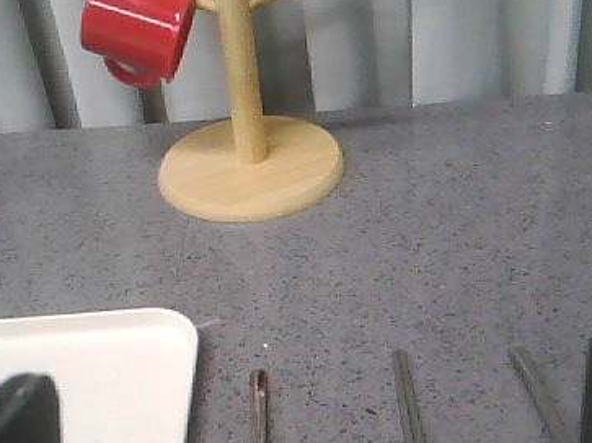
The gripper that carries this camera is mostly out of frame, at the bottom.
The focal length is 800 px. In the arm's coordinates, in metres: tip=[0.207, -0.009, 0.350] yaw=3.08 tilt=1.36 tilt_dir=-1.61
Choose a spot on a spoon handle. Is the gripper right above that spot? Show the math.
Spoon handle: pixel (548, 422)
Spot straight below the gripper: below the image
Gap right in the image ≈ 0.090 m
Gap up in the image ≈ 0.209 m
Image right, in the arm's axes = (cos(yaw), sin(yaw)) = (cos(3.08), sin(3.08)) = (-0.998, 0.062)
Image up, in the arm's axes = (-sin(yaw), cos(yaw)) = (-0.062, -0.998)
Move = gap right × image right + gap up × image up = 0.090 × (-0.998, 0.062) + 0.209 × (-0.062, -0.998) = (-0.103, -0.203) m
Target = tip + move = (0.207, -0.009) + (-0.103, -0.203) = (0.104, -0.212) m
Length of the move = √((-0.103)² + (-0.203)²) = 0.228 m
Lined up (within 0.02 m)? 0.228 ≥ 0.02, so no
